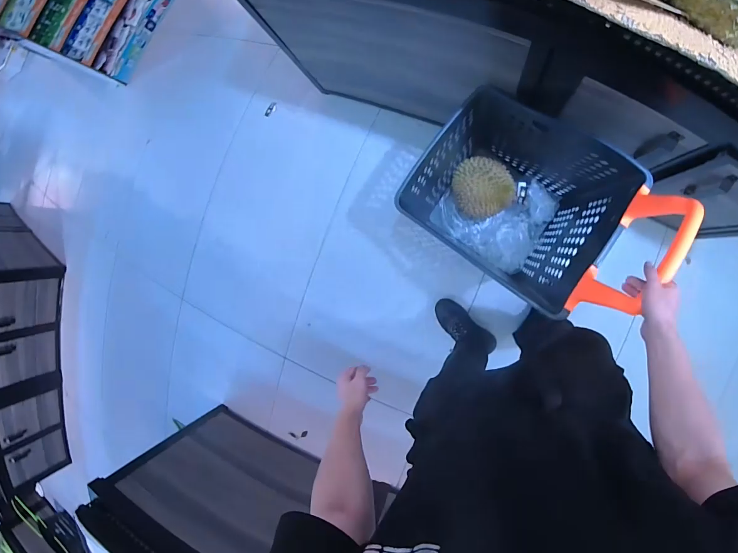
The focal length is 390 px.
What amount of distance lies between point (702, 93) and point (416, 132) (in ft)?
3.266

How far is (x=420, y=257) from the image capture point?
132.8 cm

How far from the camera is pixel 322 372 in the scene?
1.428m

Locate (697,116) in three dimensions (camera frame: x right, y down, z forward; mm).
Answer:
(573, -309, 465)

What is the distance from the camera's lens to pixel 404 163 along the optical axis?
135.7cm

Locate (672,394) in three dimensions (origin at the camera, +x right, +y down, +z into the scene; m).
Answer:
(0.345, 0.143, 0.331)

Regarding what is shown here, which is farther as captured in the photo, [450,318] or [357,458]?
[450,318]

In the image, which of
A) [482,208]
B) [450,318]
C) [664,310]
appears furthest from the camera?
[450,318]

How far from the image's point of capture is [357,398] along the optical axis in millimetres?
593

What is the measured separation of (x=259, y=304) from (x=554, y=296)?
1.094 m

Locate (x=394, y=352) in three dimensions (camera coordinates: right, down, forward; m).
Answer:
(0.088, 0.268, 1.359)

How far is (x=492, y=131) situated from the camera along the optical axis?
1037mm

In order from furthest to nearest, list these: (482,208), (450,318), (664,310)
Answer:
1. (450,318)
2. (482,208)
3. (664,310)

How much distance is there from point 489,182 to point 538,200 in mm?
181

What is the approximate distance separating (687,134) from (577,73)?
10.25 inches

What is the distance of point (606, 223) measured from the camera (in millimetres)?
697

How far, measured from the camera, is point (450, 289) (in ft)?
4.257

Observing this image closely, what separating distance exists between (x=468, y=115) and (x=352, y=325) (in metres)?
0.837

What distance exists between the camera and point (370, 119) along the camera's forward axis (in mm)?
1338

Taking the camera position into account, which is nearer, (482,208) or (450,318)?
(482,208)

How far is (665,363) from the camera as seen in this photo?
36.5 centimetres

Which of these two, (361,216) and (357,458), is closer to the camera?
(357,458)

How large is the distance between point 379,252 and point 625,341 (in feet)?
2.938
